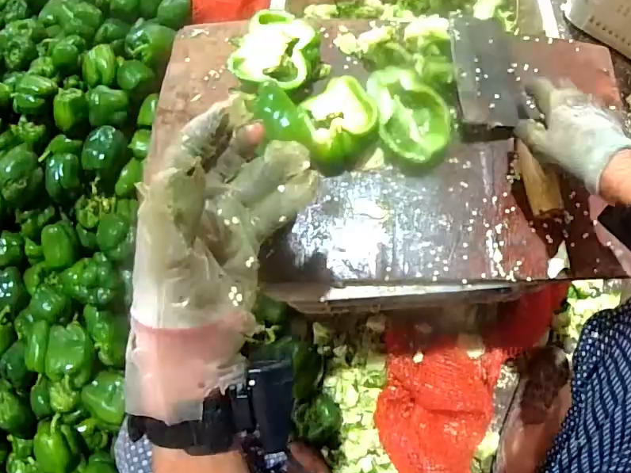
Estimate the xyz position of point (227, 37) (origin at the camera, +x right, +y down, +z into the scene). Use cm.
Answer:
(-11.0, -22.1, 52.0)

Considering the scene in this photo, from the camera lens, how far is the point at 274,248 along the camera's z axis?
45.8 centimetres

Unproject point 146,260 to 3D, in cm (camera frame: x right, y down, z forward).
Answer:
(-9.2, 1.2, 25.2)

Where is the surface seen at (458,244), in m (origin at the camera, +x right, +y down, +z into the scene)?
(0.134, 0.008, 0.443)

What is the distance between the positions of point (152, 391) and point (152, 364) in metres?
0.016

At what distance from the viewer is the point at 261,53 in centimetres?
46.4

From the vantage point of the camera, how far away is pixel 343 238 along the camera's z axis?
0.451m

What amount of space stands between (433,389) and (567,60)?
1.488 ft

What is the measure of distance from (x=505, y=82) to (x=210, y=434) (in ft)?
1.408

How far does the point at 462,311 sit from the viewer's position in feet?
2.220

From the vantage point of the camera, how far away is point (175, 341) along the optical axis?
0.840ft

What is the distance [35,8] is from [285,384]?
3.474 ft

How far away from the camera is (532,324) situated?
665 millimetres

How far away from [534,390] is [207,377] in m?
0.557

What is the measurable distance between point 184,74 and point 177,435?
390 millimetres

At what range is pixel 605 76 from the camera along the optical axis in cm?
48.4

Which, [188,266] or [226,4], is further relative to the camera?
[226,4]

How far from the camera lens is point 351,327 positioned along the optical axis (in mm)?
711

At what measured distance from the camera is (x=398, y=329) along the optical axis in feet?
2.200
